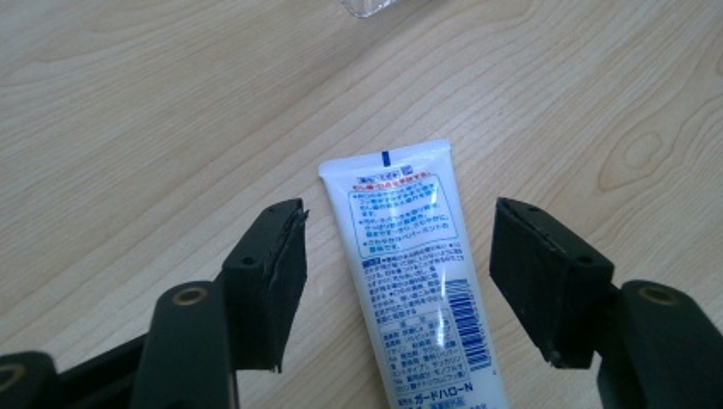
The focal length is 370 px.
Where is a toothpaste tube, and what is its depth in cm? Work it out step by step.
Position in the image: (393, 186)
Edges: (361, 296), (474, 271)
Span in the image = sqrt((474 - 361)^2 + (296 - 271)^2) = 116 px
Real span ≈ 4.6 cm
Depth = focal length * real span / span in the image = 370 * 4.6 / 116 = 14.7 cm
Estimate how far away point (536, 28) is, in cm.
19.9
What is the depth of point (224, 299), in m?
0.07
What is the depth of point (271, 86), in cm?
18.8
